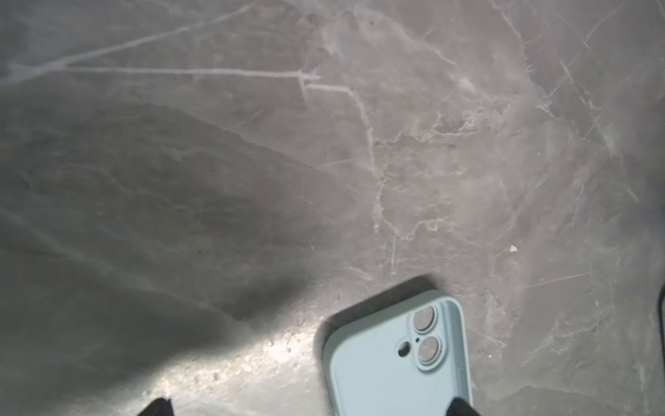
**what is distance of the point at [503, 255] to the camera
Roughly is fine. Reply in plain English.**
Roughly 19 centimetres from the viewpoint.

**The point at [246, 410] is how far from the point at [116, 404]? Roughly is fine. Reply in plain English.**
Approximately 5 centimetres.

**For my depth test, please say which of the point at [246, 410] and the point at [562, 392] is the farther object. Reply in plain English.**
I think the point at [562, 392].

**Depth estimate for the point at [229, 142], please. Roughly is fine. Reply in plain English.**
Roughly 12 centimetres from the viewpoint.

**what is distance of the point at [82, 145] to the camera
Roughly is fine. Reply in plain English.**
Somewhere near 10 centimetres.

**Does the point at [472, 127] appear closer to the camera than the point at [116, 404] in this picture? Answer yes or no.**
no

